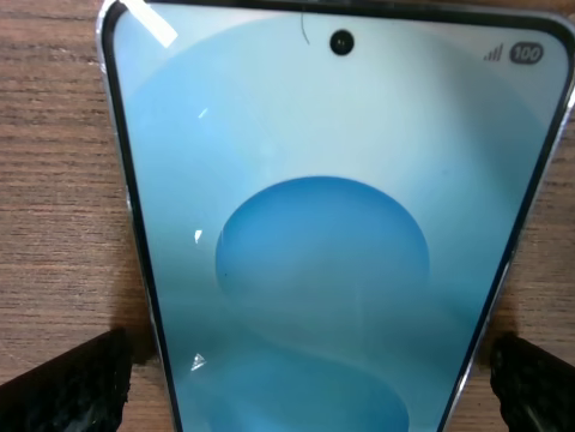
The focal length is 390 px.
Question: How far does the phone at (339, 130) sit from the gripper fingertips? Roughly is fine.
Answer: approx. 6cm

